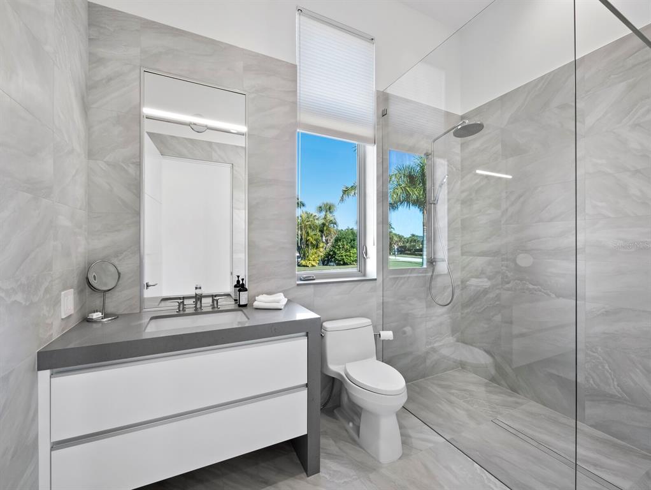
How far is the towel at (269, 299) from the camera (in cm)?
180.5
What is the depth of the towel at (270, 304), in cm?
180.4
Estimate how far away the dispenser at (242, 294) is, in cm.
180.9
